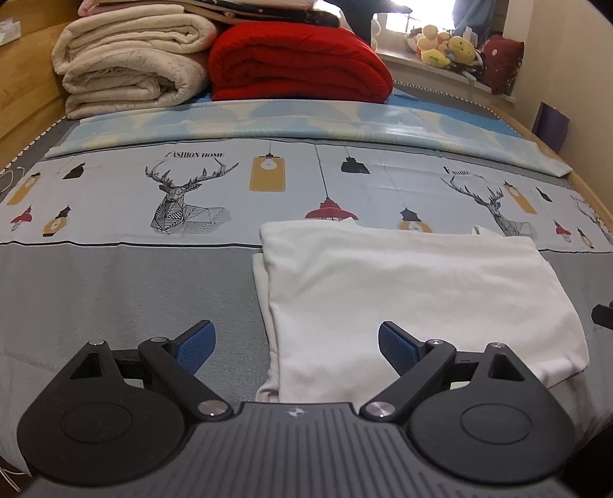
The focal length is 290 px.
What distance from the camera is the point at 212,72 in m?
0.68

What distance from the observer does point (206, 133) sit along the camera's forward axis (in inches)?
22.64

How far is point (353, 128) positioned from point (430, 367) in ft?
2.19

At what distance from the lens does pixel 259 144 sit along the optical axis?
56.3 centimetres

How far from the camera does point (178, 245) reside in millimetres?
357

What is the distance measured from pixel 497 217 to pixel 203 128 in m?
0.68

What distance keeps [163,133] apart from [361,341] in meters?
0.62

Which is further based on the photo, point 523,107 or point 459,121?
point 523,107

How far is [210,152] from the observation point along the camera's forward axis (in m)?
0.53

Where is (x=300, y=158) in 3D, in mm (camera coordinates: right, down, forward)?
(3, -191, 536)

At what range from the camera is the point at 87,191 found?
0.43m

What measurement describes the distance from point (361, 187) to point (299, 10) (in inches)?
25.95

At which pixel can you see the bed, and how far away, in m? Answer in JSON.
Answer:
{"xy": [115, 284], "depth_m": 0.304}

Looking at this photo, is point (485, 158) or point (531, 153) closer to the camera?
point (485, 158)

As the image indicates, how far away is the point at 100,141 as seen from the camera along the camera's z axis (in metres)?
0.55

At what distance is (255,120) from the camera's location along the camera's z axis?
64.5cm

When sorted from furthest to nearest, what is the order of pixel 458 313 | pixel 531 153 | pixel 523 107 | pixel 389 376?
pixel 523 107, pixel 531 153, pixel 458 313, pixel 389 376

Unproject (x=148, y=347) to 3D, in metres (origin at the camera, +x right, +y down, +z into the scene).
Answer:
(-0.052, 0.031, 0.085)

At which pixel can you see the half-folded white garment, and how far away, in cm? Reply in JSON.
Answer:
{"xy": [413, 291], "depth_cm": 30.7}
